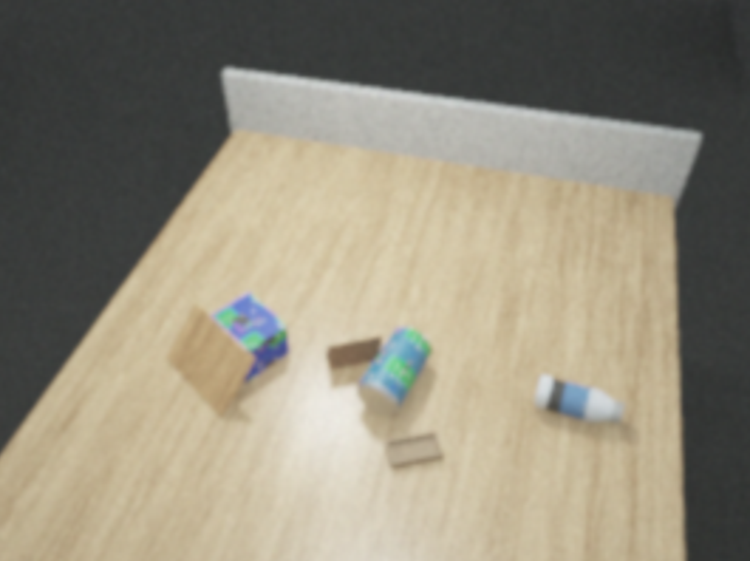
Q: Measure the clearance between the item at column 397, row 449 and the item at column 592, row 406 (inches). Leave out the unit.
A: 5.7
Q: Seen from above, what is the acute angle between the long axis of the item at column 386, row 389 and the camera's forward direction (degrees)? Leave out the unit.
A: 27
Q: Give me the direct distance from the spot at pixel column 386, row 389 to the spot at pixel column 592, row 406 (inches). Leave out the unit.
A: 11.1
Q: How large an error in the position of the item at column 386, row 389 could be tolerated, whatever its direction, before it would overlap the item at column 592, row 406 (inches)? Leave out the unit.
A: 6.2
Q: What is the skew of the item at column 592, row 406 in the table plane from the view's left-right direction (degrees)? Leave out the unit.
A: 19
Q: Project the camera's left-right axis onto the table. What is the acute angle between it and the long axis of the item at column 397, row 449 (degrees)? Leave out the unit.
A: 13
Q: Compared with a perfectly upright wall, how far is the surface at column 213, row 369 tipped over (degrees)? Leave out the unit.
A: 43
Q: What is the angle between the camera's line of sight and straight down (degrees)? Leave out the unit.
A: 45
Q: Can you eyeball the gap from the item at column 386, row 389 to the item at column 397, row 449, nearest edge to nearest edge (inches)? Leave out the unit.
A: 1.3
